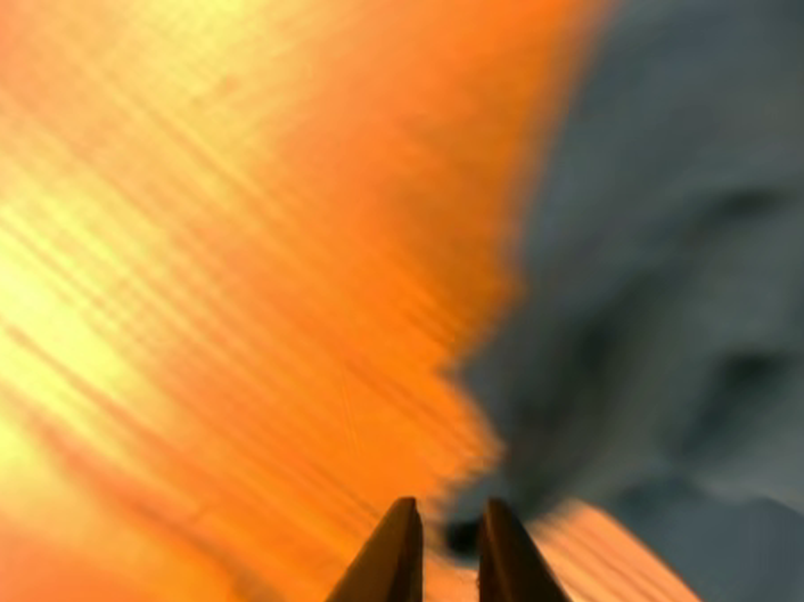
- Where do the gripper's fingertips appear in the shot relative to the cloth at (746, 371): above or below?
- The gripper's fingertips appear below the cloth at (746, 371) in the shot.
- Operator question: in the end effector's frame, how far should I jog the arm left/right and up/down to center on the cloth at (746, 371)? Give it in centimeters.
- Move the gripper 10.2 cm right and 3.2 cm down.
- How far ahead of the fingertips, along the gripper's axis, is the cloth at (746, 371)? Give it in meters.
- Approx. 0.103 m.
